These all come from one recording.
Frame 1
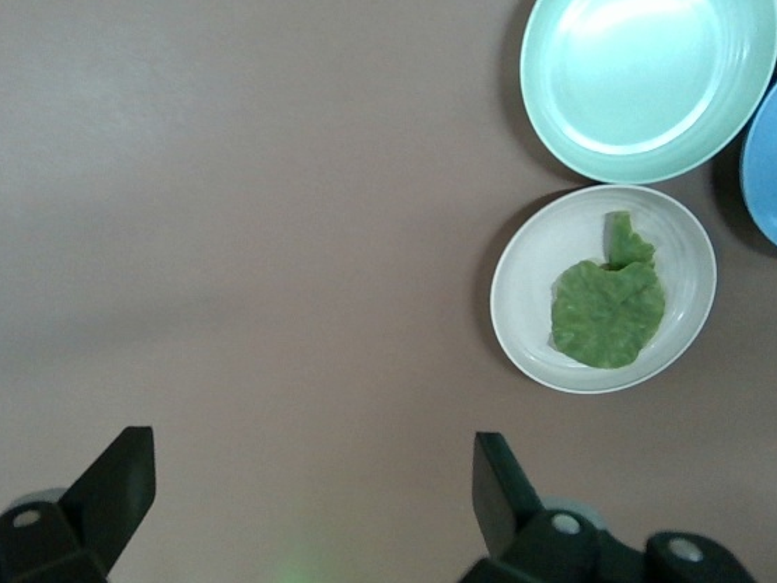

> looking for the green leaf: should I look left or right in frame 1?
right
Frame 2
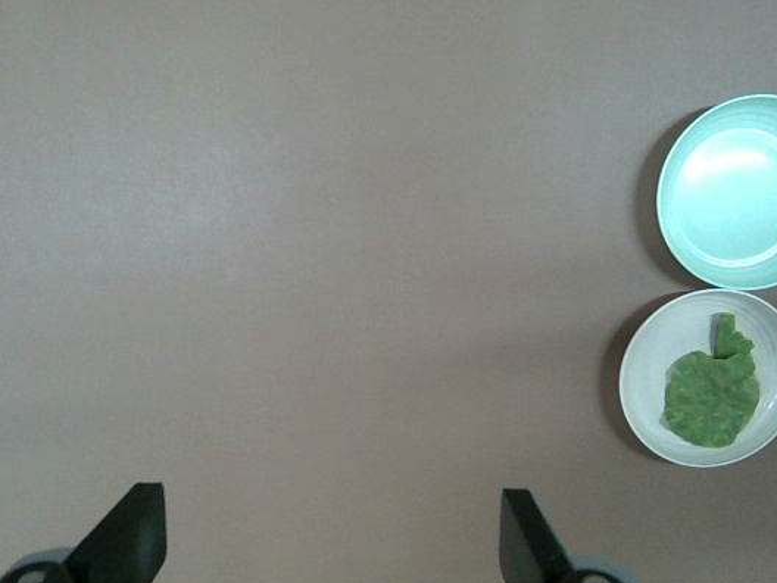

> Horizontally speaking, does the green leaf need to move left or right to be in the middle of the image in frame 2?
left
